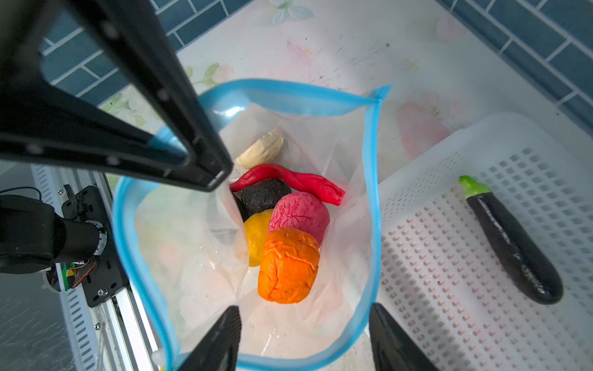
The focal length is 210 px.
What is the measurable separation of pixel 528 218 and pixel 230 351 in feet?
1.225

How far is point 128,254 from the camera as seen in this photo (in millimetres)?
114

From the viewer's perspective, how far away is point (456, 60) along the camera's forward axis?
374 mm

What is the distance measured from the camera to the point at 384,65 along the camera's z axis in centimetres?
39.4

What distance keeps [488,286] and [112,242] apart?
0.597 m

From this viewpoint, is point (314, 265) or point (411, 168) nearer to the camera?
point (314, 265)

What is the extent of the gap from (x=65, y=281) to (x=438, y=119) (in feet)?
2.290

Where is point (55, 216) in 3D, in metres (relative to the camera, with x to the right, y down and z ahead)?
(-0.365, 0.044, 0.330)

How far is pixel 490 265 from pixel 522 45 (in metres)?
0.350

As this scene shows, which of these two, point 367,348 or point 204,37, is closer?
point 367,348

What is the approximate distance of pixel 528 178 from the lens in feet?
0.810

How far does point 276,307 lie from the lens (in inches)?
12.48

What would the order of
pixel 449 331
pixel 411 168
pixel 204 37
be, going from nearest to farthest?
pixel 411 168
pixel 449 331
pixel 204 37

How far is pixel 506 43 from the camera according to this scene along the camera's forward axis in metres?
0.376

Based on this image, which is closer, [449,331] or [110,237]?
[449,331]

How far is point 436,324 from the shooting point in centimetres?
27.9

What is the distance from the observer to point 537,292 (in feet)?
0.779

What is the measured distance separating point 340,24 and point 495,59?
0.912 feet

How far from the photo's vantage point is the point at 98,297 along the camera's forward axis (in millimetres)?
358

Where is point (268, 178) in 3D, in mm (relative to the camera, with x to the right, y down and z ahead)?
(-39, -9, 300)

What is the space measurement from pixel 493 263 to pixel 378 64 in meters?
0.351

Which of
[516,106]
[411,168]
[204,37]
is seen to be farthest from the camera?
[204,37]

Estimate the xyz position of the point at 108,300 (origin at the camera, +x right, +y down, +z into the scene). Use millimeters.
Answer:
(-318, 183, 361)
